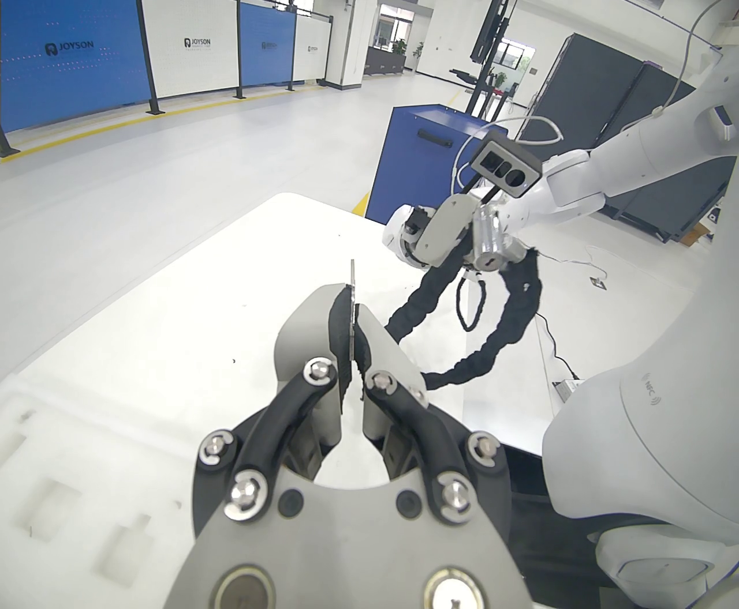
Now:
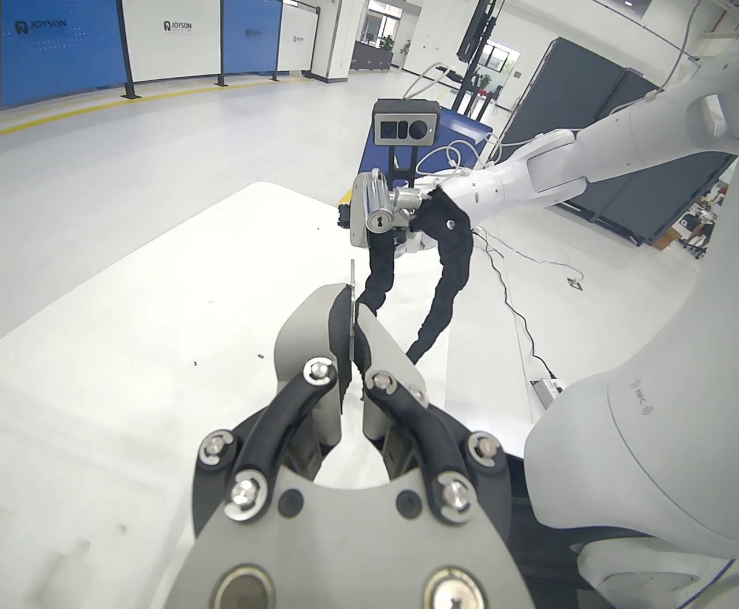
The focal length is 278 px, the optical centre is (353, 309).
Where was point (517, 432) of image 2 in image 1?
[536, 431]
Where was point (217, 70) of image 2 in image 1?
[235, 83]
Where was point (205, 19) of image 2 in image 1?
[223, 34]
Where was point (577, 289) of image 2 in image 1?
[600, 288]
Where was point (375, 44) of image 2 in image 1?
[388, 48]
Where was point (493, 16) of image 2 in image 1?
[506, 16]
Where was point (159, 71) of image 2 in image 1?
[181, 87]
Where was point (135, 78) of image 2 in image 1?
[159, 94]
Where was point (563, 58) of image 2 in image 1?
[579, 55]
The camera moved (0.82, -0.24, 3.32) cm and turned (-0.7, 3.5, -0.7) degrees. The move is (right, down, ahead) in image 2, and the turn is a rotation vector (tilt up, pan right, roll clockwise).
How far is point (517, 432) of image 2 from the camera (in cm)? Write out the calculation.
Match in image 1: (536, 431)
Lens distortion: too large to triangulate
Depth ≈ 73.8 cm
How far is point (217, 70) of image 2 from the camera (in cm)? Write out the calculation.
Match in image 1: (235, 83)
Lens distortion: too large to triangulate
Depth ≈ 336.9 cm
